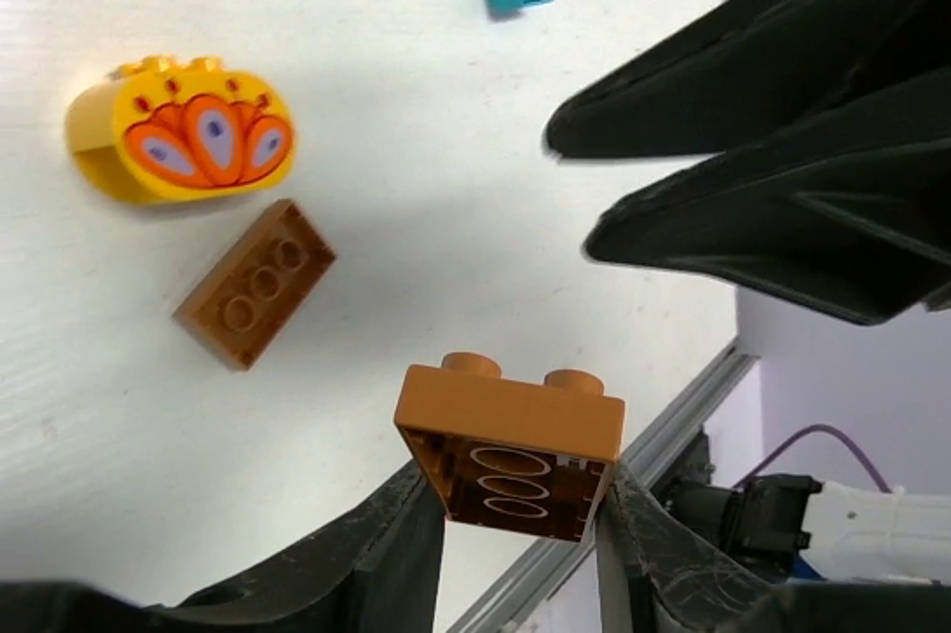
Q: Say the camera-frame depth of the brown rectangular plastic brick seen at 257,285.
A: 26.3 cm from the camera.
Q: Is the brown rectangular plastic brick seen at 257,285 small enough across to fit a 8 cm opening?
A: yes
